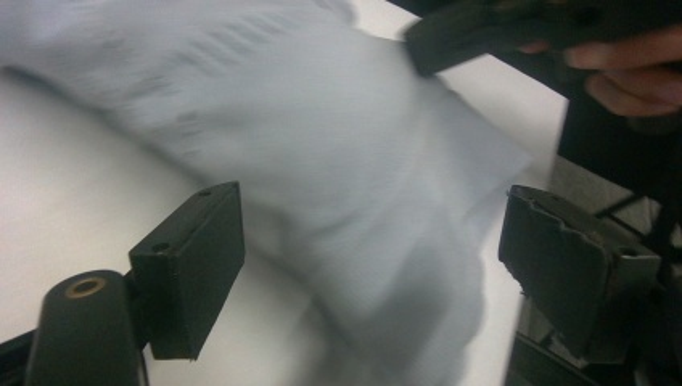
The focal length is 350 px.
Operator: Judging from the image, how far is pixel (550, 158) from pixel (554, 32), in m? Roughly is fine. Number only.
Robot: 0.15
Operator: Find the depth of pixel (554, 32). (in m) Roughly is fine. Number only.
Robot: 0.13
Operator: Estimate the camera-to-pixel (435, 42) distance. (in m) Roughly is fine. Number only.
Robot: 0.16
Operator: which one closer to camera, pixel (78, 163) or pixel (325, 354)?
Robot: pixel (325, 354)
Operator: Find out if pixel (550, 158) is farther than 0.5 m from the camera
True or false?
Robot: False.
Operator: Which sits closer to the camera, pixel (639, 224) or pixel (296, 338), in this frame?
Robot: pixel (296, 338)
